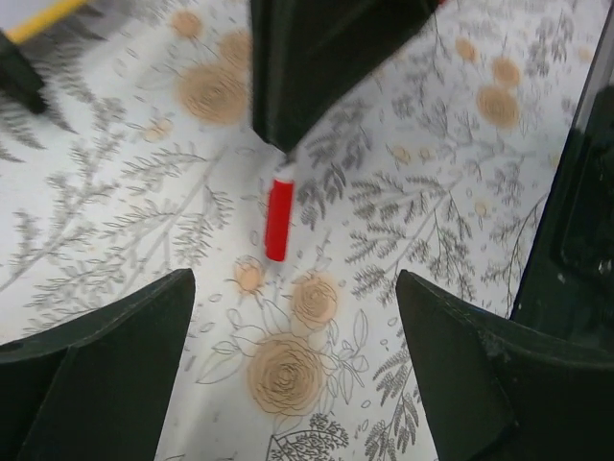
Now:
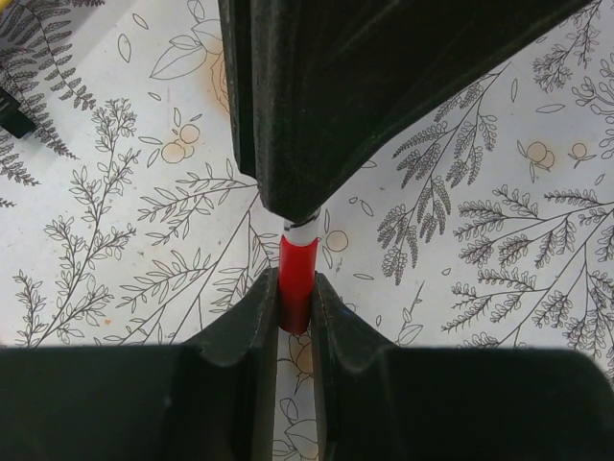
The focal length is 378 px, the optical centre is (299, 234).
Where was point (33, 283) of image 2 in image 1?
[30, 218]
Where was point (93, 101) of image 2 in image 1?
[93, 98]
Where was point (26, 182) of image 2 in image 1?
[34, 147]
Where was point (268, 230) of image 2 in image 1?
[219, 189]
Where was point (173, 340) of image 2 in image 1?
[142, 264]
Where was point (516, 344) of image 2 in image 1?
[396, 273]
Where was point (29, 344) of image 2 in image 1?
[22, 264]
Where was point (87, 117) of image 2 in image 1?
[88, 108]
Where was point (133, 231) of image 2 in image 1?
[117, 185]
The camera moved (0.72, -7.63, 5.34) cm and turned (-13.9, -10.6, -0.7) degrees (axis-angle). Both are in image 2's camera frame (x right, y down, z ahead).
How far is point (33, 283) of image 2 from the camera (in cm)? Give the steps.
Same point in image 1: (30, 218)
Lens distortion: small
Corrected for the turn = (30, 218) rotated by (13.9, 10.6, 0.7) degrees = (117, 127)
Parallax in y = 127 − 283 = -156 px
Pixels from centre = 127 − 234 = -107 px
Depth = (focal length × move down − pixels from centre × move ahead) ÷ parallax = (378 × (-7.63) − (-107) × 5.34) ÷ (-156) = (-2884.14 − (-571.38)) ÷ (-156) = -2312.76 ÷ (-156) = 14.8 cm
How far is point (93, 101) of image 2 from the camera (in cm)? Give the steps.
Same point in image 1: (93, 98)
Lens distortion: small
Corrected for the turn = (93, 98) rotated by (13.9, 10.6, 0.7) degrees = (160, -3)
Parallax in y = -3 − 101 = -104 px
Pixels from centre = -3 − 234 = -237 px
Depth = (focal length × move down − pixels from centre × move ahead) ÷ parallax = (378 × (-7.63) − (-237) × 5.34) ÷ (-104) = (-2884.14 − (-1265.58)) ÷ (-104) = -1618.56 ÷ (-104) = 15.6 cm
